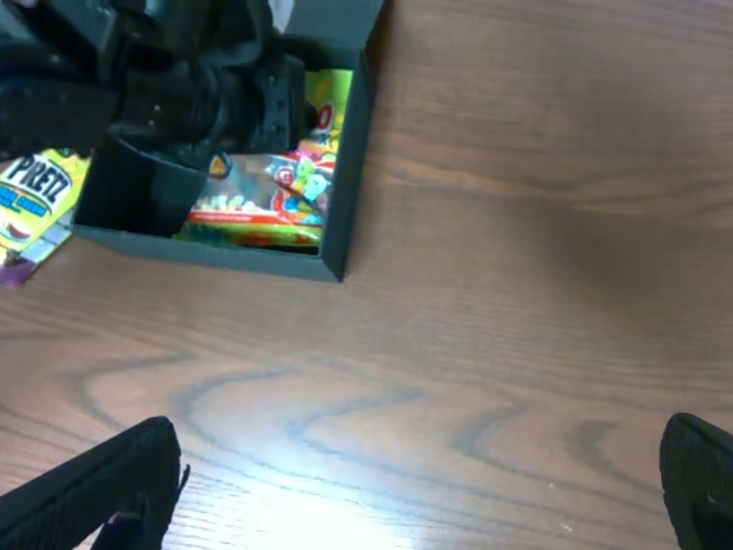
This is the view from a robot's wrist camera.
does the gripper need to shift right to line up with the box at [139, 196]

no

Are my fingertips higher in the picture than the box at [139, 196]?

no

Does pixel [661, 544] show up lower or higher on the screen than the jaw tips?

lower

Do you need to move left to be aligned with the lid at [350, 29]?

yes

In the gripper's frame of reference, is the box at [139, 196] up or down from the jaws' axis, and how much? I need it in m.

down 0.051 m

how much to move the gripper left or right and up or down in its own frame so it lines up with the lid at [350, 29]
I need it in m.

left 0.054 m; up 0.085 m

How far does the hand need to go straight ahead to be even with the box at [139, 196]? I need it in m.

around 0.362 m

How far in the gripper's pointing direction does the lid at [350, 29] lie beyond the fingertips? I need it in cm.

around 38.3 cm

